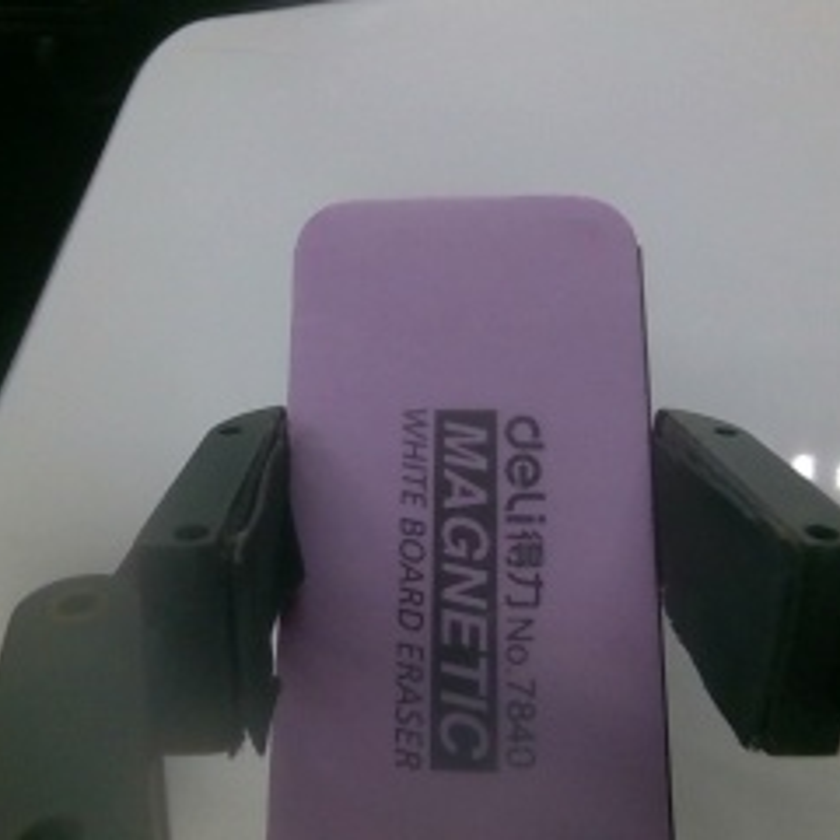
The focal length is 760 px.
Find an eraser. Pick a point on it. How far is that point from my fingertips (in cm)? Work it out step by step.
Where the fingertips would meet: pixel (460, 477), depth ~ 11.2 cm
Eraser: pixel (470, 712), depth ~ 9.1 cm
Ahead = object depth - fingertip depth = 9.1 - 11.2 = -2.1 cm
Right of the fingertips ~ 0.0 cm
Down from the fingertips ~ 2.7 cm
Distance = sqrt(ahead**2 + right**2 + down**2) = sqrt((-2.1)**2 + 0.0**2 + 2.7**2) = 3.4 cm
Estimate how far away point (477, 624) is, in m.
0.093
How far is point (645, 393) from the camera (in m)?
0.096
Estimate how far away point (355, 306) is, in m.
0.095
